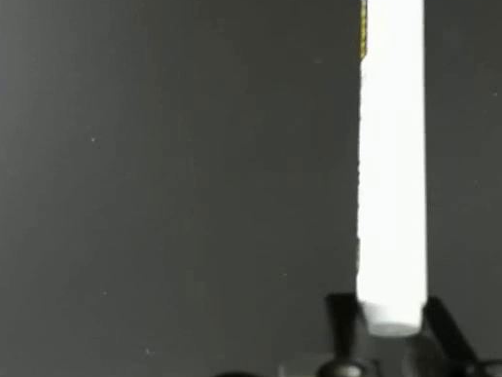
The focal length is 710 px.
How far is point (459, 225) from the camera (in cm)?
44.5
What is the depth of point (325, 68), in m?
0.363
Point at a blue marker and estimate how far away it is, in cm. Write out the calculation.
Position in the image: (383, 100)
Edges: (359, 120), (424, 122)
Size in pixels = sqrt((424 - 359)^2 + (122 - 120)^2) = 65 px
True size ≈ 1.6 cm
Depth = focal length * true size / size in pixels = 710 * 1.6 / 65 = 17.5 cm
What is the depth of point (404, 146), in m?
0.169
